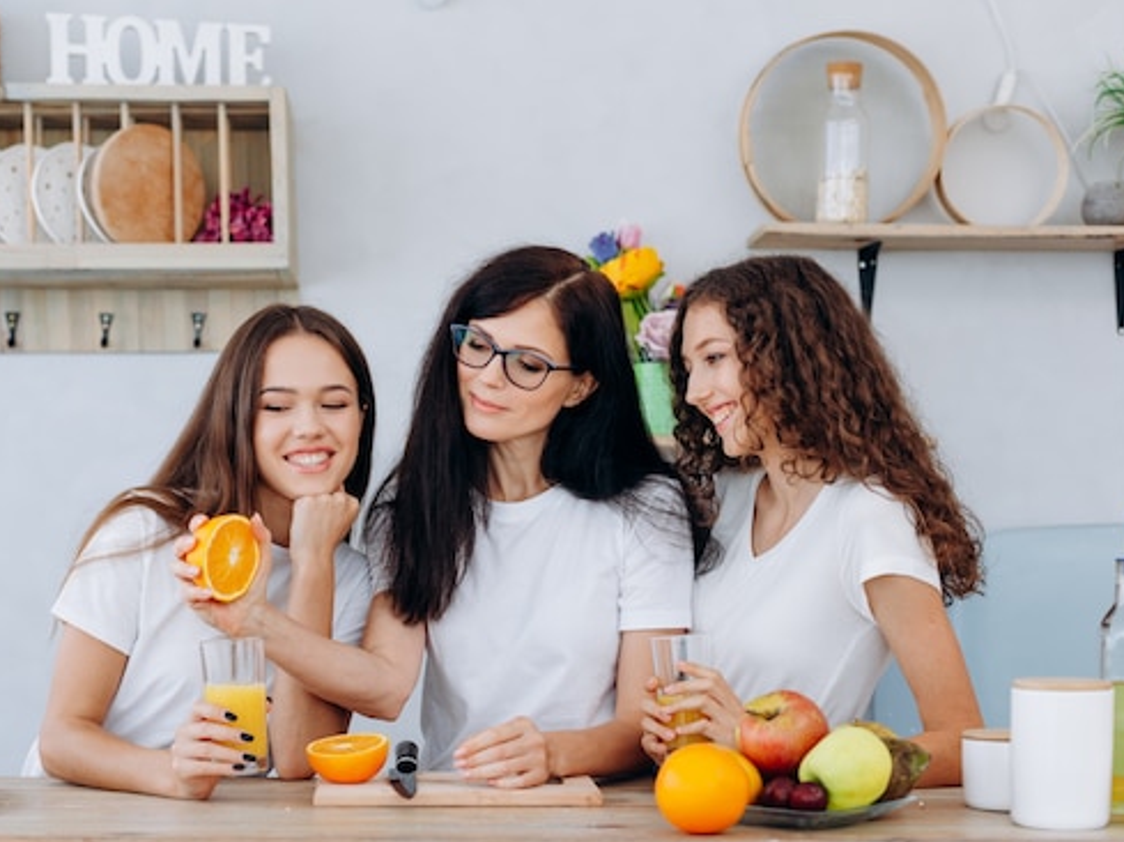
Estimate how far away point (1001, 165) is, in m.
3.137
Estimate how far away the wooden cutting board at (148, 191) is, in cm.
288.5
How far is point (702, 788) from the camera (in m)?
1.349
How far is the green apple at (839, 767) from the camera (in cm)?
138.1
